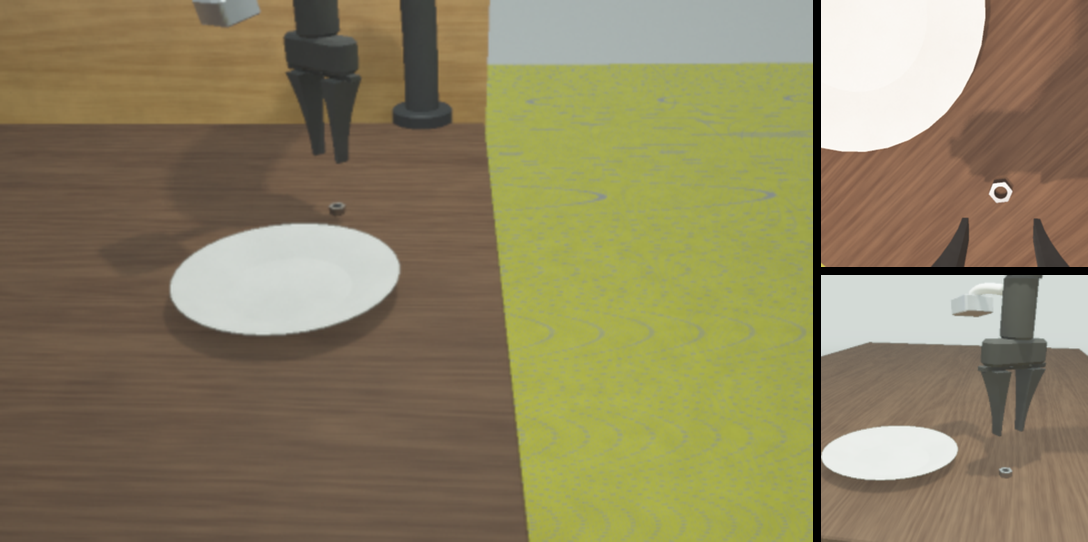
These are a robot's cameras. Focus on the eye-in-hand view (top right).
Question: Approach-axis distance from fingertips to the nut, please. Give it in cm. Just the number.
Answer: 5.9

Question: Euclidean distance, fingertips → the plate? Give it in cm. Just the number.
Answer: 13.9

